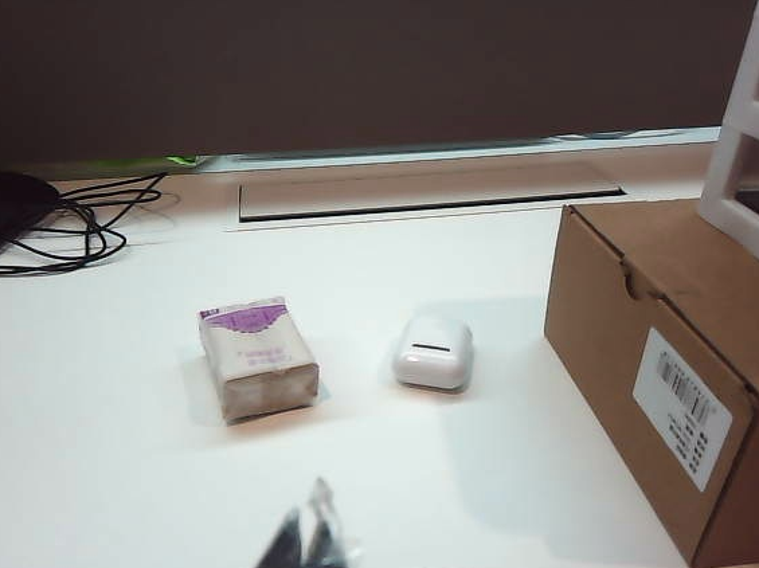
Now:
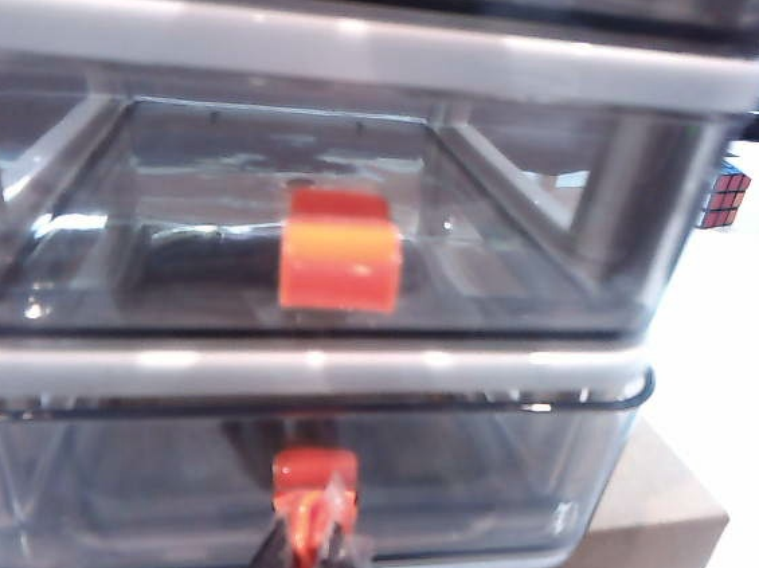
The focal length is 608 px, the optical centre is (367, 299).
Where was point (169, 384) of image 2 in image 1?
out of view
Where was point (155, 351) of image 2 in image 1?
out of view
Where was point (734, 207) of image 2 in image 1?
out of view
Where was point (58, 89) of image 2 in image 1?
out of view
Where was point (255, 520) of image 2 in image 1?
out of view
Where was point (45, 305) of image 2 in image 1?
out of view
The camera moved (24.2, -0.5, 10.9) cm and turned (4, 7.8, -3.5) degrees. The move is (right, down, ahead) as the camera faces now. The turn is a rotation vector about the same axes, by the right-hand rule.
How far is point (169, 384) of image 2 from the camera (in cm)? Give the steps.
In image 1: out of view, so can't triangulate
Estimated depth: about 10.4 cm
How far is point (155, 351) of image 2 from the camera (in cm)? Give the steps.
In image 1: out of view, so can't triangulate
Estimated depth: about 10.3 cm
